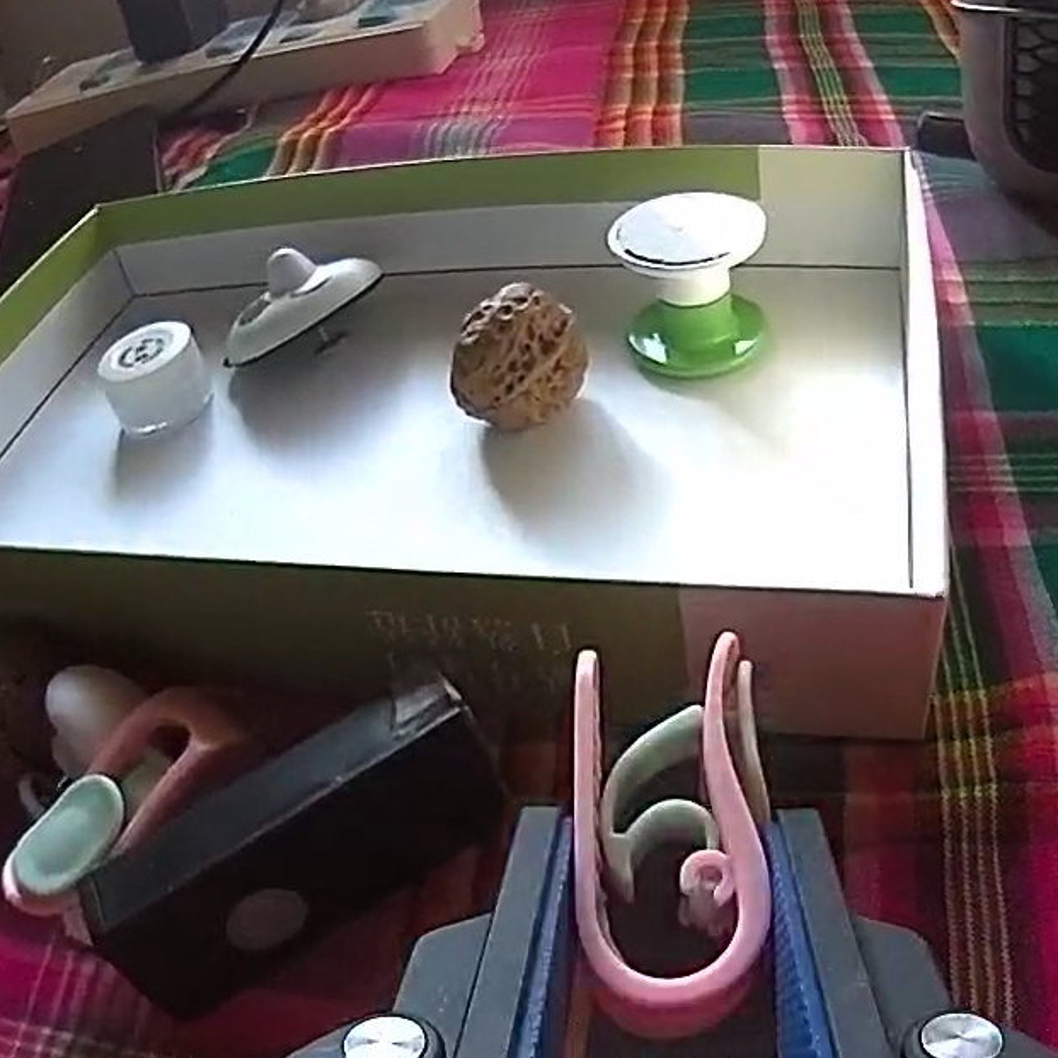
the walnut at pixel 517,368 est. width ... 29 mm
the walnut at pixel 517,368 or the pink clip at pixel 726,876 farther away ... The walnut
